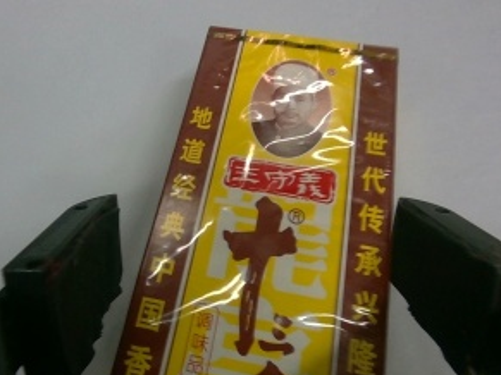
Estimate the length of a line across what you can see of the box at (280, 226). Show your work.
Physical span ≈ 5.7 cm
Edge pixels: (154, 219), (390, 233)
Apparent span = √((390 - 154)² + (233 - 219)²) = 236 px
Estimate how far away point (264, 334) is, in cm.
8.2
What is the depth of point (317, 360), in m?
0.080
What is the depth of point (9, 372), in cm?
5.1
